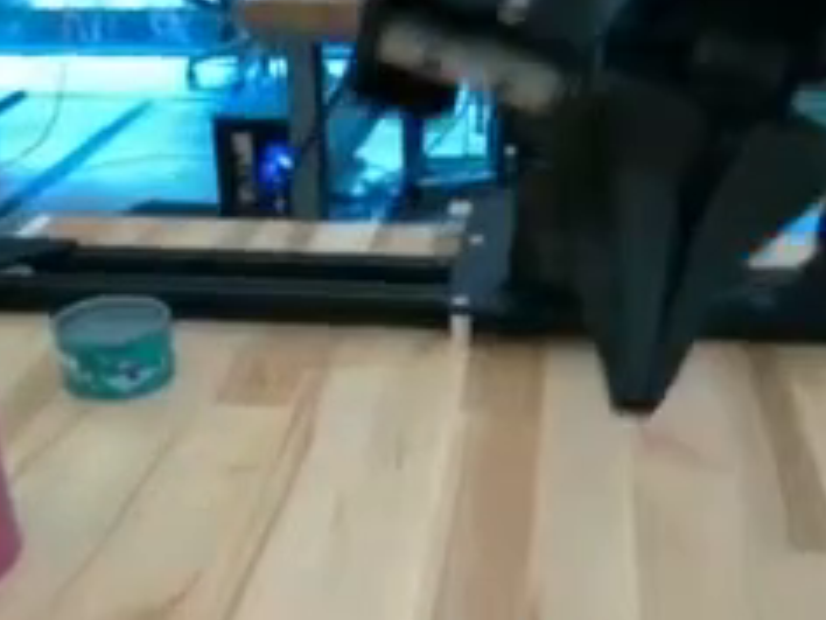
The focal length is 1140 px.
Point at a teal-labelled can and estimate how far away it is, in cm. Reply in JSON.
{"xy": [117, 331], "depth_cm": 61.2}
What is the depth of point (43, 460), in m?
0.553
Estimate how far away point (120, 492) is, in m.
0.526
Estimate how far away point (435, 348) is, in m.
0.657
